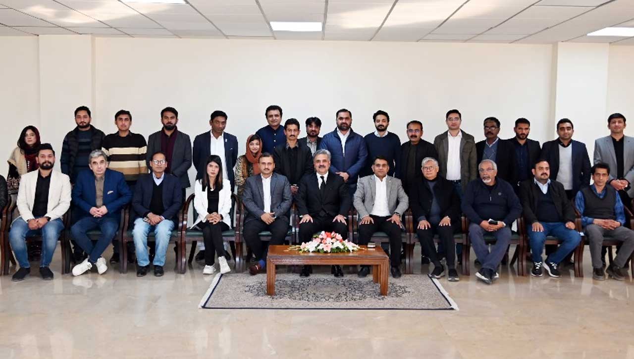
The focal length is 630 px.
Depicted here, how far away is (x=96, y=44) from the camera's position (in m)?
8.95

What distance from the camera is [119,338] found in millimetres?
4473

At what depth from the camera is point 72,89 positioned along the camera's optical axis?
28.8 feet

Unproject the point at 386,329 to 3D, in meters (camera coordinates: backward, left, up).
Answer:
(-4.76, -0.52, -1.13)

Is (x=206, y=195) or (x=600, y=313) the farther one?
(x=206, y=195)

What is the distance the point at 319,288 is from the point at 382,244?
4.82ft

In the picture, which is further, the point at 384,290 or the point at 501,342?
the point at 384,290

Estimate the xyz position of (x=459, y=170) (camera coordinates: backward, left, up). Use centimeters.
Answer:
(-746, -169, 11)

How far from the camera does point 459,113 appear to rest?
7.37 meters

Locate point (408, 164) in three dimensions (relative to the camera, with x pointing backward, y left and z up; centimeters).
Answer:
(-738, -108, 17)

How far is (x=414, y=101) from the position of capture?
919 centimetres

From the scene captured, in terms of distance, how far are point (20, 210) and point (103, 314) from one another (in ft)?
7.03

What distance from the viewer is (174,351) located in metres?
4.23

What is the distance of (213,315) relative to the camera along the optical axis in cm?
507

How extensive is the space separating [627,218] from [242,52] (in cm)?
545

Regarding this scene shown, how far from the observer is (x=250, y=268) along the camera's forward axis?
6570mm

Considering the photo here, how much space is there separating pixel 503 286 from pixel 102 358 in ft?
12.7

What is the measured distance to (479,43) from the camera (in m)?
9.16

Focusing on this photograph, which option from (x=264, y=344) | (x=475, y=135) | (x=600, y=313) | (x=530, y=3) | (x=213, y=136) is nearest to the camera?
(x=264, y=344)

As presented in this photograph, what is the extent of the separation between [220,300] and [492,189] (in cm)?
321

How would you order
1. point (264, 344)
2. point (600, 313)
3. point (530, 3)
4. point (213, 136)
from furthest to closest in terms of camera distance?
point (213, 136) > point (530, 3) > point (600, 313) > point (264, 344)

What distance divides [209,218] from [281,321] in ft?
7.04

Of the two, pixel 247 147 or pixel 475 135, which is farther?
pixel 475 135
